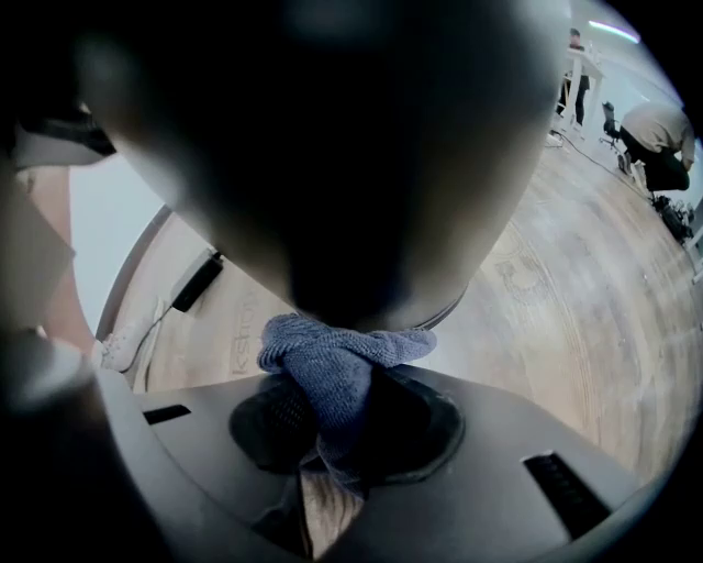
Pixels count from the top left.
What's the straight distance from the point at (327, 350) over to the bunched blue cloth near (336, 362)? It's about 0.7 cm.
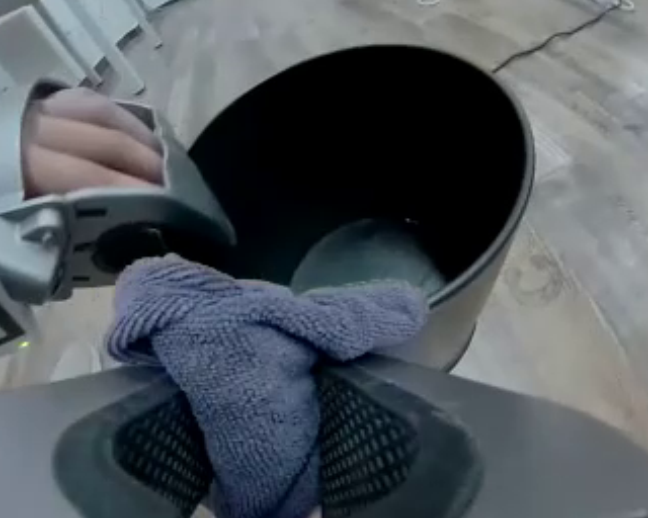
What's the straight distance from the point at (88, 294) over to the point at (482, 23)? It's about 109.2 cm.
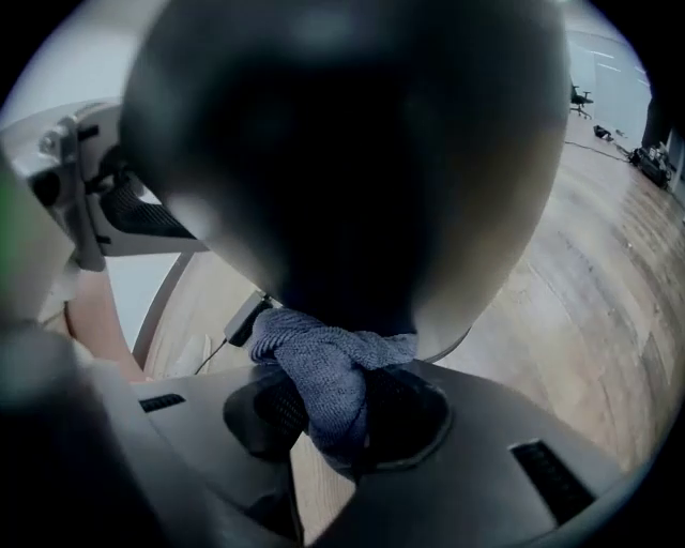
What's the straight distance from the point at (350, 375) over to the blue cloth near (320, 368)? It's about 1.7 cm.
